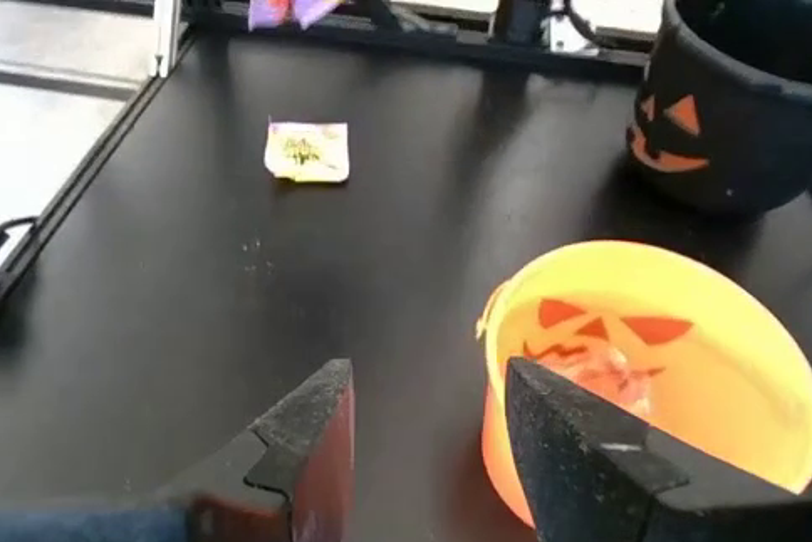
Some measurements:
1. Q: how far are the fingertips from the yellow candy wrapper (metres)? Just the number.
0.416
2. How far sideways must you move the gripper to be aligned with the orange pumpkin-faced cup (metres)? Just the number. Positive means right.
0.123
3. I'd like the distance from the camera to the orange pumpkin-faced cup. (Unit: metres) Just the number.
0.312
